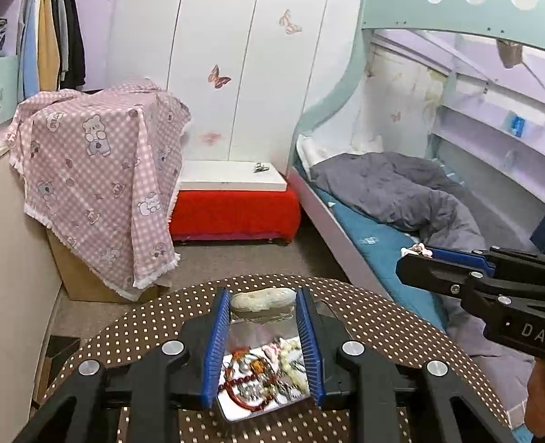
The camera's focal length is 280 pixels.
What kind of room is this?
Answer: It looks like a bedroom, with a bed under a grey blanket and a table with a dotted cover.
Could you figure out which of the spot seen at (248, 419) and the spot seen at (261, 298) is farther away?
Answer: the spot seen at (248, 419)
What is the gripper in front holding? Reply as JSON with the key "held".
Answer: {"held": "a pale, rounded object"}
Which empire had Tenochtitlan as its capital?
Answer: Tenochtitlan was the capital of the Aztec Empire.
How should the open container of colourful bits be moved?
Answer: Keep it level and move slowly
